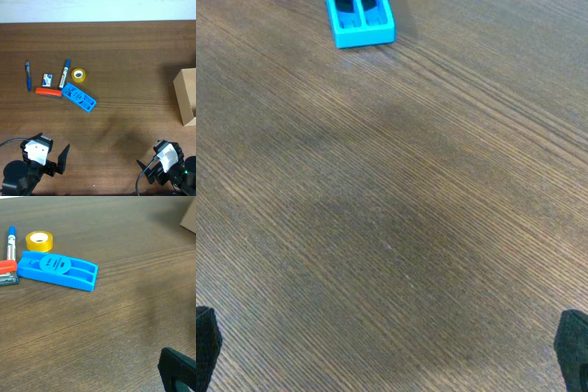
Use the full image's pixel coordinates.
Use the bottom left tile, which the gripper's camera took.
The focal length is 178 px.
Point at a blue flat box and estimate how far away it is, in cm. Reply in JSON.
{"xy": [58, 270], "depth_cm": 29.0}
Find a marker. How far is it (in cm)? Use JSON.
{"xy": [11, 242], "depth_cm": 35.4}
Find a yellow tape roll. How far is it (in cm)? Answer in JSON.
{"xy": [39, 241], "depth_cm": 35.6}
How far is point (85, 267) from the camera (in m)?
0.31
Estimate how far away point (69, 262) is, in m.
0.30
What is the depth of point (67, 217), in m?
0.47
